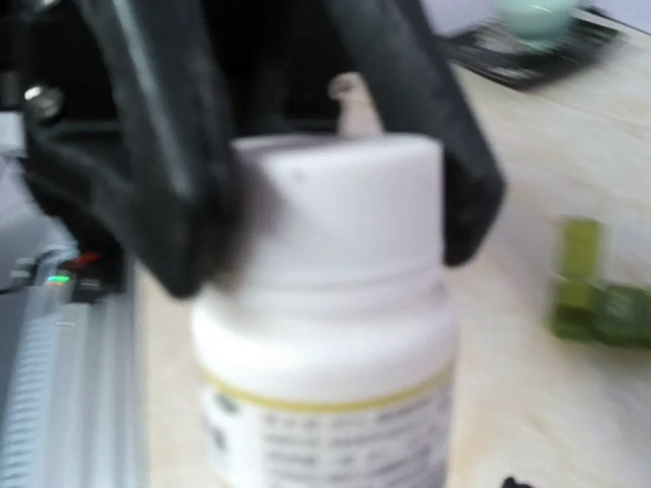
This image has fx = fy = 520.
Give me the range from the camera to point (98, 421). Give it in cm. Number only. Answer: 37.4
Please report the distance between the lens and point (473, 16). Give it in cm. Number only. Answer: 75.6
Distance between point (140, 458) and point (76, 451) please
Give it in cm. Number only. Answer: 6.0
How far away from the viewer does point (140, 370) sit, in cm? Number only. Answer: 40.5
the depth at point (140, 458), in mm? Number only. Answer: 340
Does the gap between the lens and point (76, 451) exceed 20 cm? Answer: Yes
